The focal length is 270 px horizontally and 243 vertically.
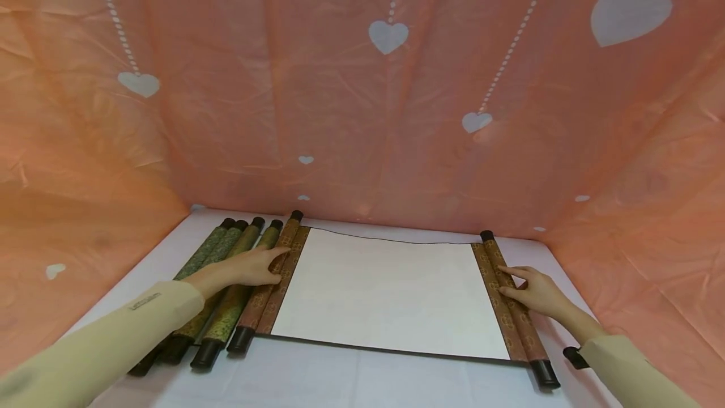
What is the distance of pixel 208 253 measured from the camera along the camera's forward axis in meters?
0.594

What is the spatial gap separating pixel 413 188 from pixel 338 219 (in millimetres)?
241

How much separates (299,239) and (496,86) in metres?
0.546

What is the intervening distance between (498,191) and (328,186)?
1.362 feet

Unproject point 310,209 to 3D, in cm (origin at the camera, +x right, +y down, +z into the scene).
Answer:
(-15.4, 2.0, 73.6)

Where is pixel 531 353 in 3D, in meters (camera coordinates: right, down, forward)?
(0.288, 0.291, 0.467)

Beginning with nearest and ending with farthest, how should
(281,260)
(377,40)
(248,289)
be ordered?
(377,40) < (248,289) < (281,260)

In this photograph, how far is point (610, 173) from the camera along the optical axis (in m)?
0.525

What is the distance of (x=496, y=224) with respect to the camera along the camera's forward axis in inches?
29.86

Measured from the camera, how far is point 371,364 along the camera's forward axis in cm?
46.1

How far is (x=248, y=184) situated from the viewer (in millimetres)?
663

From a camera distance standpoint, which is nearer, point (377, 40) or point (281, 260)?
point (377, 40)

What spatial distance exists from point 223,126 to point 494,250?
0.678 metres

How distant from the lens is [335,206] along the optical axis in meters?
0.713

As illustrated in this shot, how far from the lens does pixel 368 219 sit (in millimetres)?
761

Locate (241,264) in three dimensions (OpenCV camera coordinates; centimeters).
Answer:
(-21.2, 11.6, 45.4)

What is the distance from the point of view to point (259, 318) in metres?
0.481

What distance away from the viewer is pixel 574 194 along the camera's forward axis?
1.942ft

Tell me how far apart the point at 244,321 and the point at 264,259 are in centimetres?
12.0

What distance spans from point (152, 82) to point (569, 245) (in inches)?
38.92

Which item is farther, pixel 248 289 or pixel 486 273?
pixel 486 273

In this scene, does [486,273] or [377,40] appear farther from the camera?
[486,273]

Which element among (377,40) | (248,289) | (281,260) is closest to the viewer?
(377,40)
